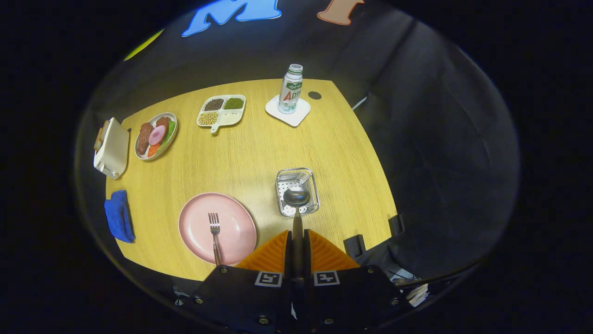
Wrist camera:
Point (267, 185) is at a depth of 373 millimetres.
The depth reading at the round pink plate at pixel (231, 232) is 297 millimetres.
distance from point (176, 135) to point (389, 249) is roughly 1935 millimetres
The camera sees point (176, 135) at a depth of 350 millimetres.
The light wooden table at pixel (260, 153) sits 403 millimetres from the camera.
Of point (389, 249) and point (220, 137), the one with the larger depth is point (389, 249).
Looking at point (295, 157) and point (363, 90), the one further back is point (363, 90).
